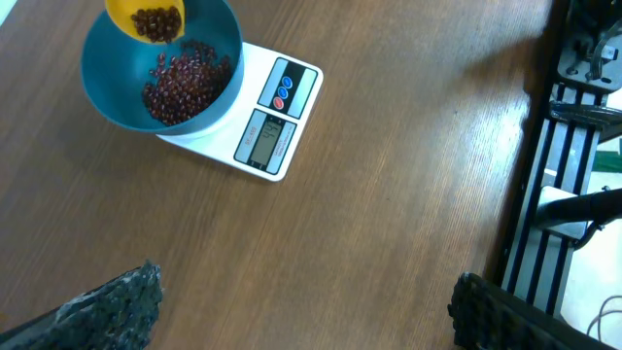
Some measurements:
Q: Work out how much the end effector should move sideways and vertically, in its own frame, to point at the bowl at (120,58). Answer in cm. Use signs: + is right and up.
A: [-21.8, 3.5]
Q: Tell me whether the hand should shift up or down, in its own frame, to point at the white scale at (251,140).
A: down
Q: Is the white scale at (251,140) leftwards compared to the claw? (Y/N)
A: Y
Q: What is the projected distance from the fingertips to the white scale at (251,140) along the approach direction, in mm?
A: 284
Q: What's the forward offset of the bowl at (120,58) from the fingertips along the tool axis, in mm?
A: 307
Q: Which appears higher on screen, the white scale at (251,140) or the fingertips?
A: the white scale at (251,140)
